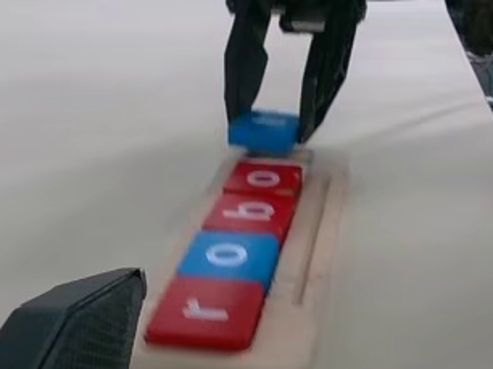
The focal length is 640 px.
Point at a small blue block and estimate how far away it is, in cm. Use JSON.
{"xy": [258, 131], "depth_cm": 30.8}
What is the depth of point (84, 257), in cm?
24.0
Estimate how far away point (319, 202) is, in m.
0.261
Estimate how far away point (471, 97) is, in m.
0.417
